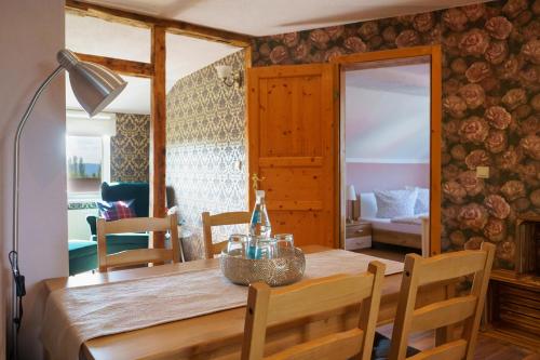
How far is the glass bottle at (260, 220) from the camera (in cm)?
193.7
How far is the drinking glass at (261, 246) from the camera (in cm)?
167.7
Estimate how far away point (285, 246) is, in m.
1.838
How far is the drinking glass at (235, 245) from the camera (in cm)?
182.1
